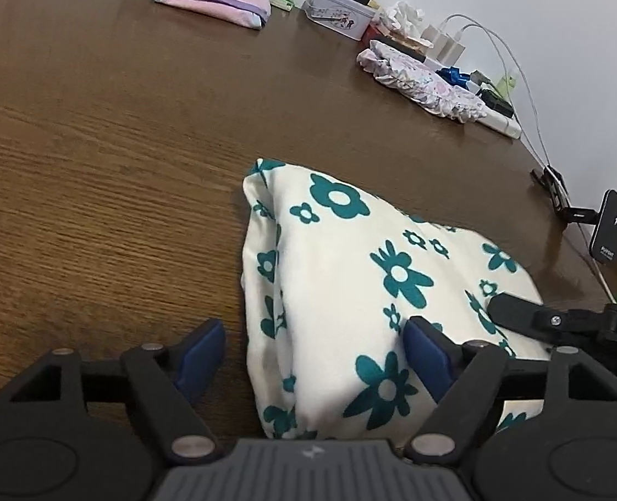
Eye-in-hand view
Query: 20 cm: is the phone located at (x=610, y=230) farther than that from the camera? Write 1 for yes and 0 for no.
Result: 1
Query: Please give distance of pixel (x=582, y=278) from the phone located at (x=610, y=230). Report lengths in centimetres. Answer in a sentence.
Result: The segment joining pixel (x=582, y=278) and the phone located at (x=610, y=230) has a length of 6.9 cm.
Query: What's the depth to the wooden table located at (x=40, y=140)? Report lengths in centimetres. Answer in a sentence.
Result: The scene depth at the wooden table located at (x=40, y=140) is 20.0 cm.
Query: depth of the tin box located at (x=340, y=11) relative to pixel (x=582, y=278), how much more
Report lengths in centimetres. Answer in a sentence.
Result: Measured from the camera, the tin box located at (x=340, y=11) sits behind pixel (x=582, y=278) by 19.9 cm.
Query: What distance separates pixel (x=9, y=430) from the camera? Report lengths in centimetres. Answer in a sentence.
Result: Pixel (x=9, y=430) has a depth from the camera of 5.5 cm.
